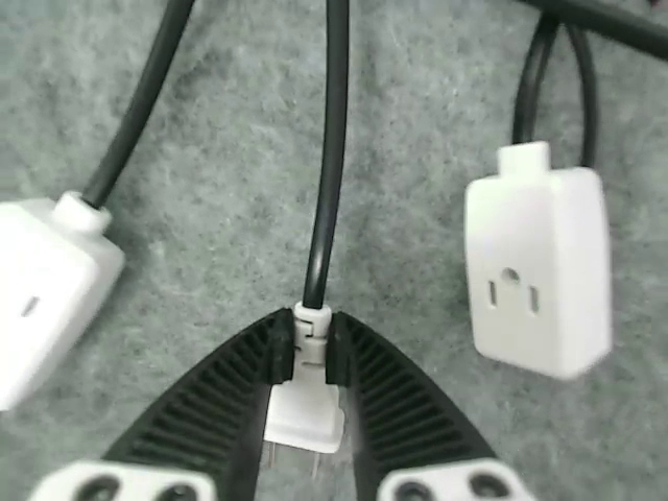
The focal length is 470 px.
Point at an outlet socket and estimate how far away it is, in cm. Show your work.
Position in the image: (538, 273)
Edge pixels: (533, 142), (542, 373)
Apparent size = √((542 − 533)² + (373 − 142)²) = 231 px
Physical size ≈ 6.0 cm
Depth = focal length × physical size / apparent size = 470 × 6.0 / 231 = 12.2 cm
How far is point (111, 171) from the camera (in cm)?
12.8
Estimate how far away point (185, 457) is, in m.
0.079
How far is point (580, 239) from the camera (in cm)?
12.1
